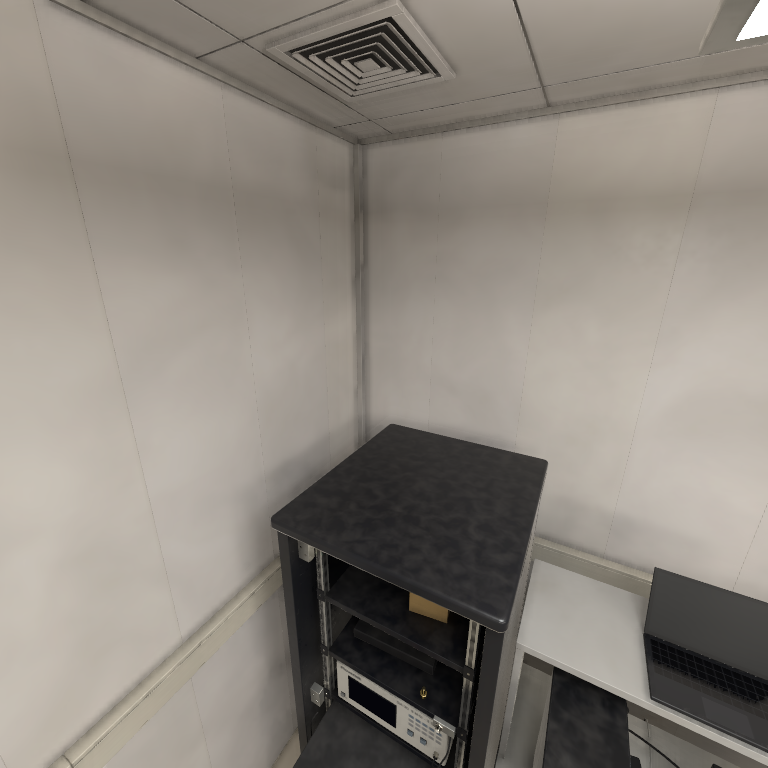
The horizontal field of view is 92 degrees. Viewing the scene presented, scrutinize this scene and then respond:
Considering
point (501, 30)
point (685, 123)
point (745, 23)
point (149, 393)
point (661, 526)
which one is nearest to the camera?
point (745, 23)

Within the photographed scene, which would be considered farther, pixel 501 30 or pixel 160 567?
pixel 160 567

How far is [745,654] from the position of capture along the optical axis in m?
0.959

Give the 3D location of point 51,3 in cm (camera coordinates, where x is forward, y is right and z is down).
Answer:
(71.7, -64.7, -74.1)

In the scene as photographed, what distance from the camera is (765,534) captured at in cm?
129.1

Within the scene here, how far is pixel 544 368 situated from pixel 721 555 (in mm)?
937

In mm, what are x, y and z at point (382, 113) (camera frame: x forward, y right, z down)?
(1311, -5, -963)

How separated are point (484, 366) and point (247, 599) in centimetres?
133.1

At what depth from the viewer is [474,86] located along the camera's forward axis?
1.103 m

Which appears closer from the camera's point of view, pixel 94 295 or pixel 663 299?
pixel 94 295

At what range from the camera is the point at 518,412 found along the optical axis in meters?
1.597

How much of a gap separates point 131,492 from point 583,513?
1.670 m

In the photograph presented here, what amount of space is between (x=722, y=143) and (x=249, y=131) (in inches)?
55.66

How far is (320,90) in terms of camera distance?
3.729 ft

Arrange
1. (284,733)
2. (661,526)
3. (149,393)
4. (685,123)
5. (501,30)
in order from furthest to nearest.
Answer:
1. (284,733)
2. (661,526)
3. (685,123)
4. (149,393)
5. (501,30)

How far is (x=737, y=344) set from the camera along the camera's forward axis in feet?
3.897

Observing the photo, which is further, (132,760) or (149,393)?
(132,760)

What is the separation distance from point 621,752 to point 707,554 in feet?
2.819

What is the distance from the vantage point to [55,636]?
0.898 m

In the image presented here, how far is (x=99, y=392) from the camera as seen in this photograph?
0.896 metres

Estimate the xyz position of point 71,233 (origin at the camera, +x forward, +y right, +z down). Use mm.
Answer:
(800, -679, -327)

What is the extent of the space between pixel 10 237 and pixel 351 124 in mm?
1171

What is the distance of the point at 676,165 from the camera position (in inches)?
44.92
